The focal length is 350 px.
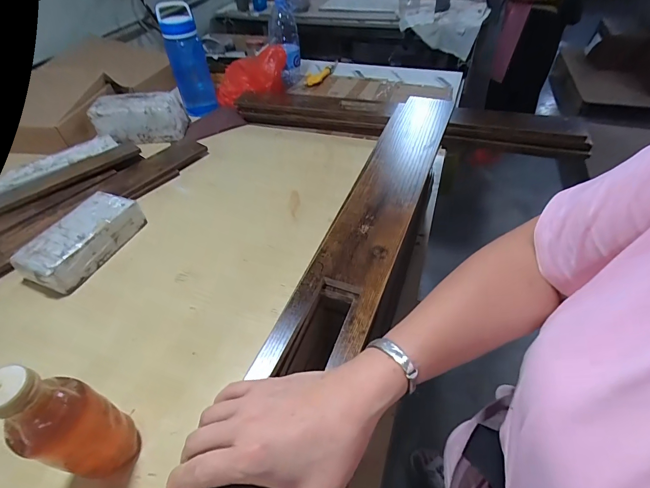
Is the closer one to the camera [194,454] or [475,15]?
[194,454]

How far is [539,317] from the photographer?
11.83 inches

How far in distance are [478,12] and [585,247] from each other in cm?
180.1

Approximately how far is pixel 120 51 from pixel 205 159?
68.4 centimetres

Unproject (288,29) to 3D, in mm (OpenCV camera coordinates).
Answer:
(-119, -694, 1137)

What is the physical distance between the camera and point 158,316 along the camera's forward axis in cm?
58.1

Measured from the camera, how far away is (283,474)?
22.9cm

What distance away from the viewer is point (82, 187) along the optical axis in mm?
795

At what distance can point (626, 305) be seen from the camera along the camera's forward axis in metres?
0.20

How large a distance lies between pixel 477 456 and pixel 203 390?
355mm

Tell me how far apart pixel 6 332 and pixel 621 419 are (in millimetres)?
767

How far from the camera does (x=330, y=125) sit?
0.97 m

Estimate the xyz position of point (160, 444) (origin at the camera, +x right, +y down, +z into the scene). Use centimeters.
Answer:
(-20.7, 25.3, 44.3)

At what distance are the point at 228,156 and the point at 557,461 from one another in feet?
2.92

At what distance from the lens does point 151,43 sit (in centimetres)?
159.9

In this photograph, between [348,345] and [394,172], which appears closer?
[348,345]

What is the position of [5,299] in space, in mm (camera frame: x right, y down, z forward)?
(-558, 97, 615)

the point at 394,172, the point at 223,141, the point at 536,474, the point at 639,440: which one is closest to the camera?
the point at 639,440

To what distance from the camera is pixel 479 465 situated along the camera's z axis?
296 millimetres

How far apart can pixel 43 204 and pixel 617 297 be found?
951 mm

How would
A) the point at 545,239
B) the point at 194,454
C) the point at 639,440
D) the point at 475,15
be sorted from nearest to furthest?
the point at 639,440, the point at 194,454, the point at 545,239, the point at 475,15

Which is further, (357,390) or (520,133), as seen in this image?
(520,133)

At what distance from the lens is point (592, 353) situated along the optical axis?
0.20 metres
